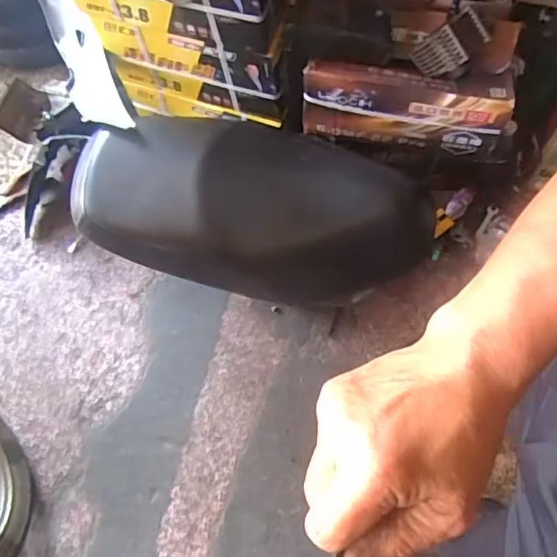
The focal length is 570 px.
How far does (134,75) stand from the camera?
4.110 ft

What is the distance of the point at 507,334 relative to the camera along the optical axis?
0.879ft

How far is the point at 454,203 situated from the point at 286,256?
46.0 centimetres

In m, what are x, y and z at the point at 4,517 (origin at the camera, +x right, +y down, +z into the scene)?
(-0.511, 0.449, 1.089)

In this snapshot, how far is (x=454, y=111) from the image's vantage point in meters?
1.035

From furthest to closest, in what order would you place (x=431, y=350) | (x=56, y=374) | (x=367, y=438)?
(x=56, y=374) > (x=431, y=350) > (x=367, y=438)

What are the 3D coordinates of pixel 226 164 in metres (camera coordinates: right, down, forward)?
(-0.094, -0.213, 1.069)

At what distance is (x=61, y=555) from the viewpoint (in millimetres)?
1172

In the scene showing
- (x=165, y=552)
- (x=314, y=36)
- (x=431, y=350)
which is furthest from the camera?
(x=165, y=552)

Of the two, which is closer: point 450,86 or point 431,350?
point 431,350

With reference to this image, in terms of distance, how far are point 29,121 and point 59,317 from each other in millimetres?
489

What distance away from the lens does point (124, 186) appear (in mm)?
1037

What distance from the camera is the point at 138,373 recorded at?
1.279 meters

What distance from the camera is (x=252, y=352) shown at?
1.275 meters

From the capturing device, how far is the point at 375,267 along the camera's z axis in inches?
42.35

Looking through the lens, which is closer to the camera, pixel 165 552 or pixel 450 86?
pixel 450 86

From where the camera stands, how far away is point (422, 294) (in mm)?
1301

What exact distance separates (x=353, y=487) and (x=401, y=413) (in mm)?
38

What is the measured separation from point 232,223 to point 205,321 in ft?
1.095

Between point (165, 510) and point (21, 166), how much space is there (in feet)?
3.094

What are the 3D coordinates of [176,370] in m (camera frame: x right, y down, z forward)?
(-0.220, 0.203, 1.259)

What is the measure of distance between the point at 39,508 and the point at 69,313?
42.5cm
